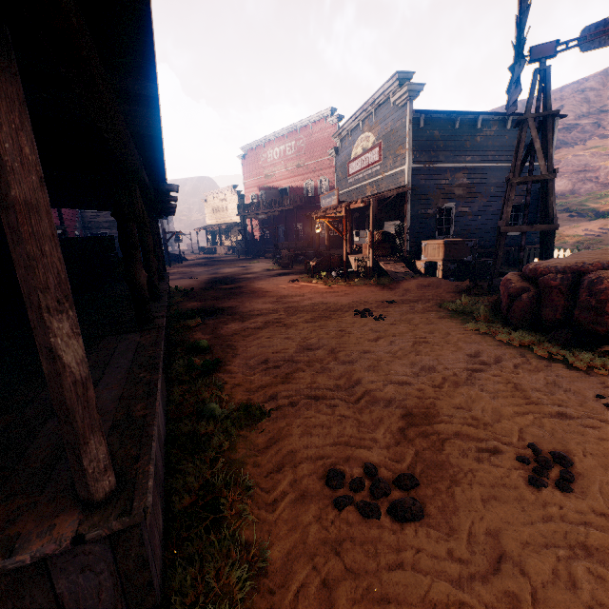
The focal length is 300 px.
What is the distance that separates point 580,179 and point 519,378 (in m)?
54.2

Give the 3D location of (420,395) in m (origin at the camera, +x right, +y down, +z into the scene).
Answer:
(1.72, 1.35, 4.52)

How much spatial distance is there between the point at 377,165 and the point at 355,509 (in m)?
16.9

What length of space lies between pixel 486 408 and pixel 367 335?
10.8ft

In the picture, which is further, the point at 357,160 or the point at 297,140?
the point at 297,140

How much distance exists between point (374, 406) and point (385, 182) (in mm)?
14147

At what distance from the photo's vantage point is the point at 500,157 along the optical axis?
14.6 meters

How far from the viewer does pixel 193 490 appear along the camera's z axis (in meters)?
2.98

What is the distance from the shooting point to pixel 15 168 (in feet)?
4.53

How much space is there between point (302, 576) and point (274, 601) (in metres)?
0.25

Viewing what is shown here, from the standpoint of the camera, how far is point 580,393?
14.4 feet

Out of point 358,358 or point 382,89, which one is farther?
point 382,89

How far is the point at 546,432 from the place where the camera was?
361 cm

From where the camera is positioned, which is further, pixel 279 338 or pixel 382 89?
pixel 382 89

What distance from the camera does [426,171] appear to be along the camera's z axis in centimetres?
1393

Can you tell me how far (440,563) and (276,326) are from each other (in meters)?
6.40

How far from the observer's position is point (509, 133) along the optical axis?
568 inches

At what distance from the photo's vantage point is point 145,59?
2.04 m

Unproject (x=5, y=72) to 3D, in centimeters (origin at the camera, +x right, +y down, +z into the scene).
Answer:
(-131, -102, 133)

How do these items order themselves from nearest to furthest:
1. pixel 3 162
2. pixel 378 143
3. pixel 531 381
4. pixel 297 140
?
pixel 3 162 → pixel 531 381 → pixel 378 143 → pixel 297 140

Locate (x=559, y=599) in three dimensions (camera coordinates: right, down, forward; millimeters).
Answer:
(1703, 1963, 2029)

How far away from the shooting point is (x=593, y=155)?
4394cm

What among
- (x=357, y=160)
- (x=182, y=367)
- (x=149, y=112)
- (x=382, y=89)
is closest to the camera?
(x=149, y=112)
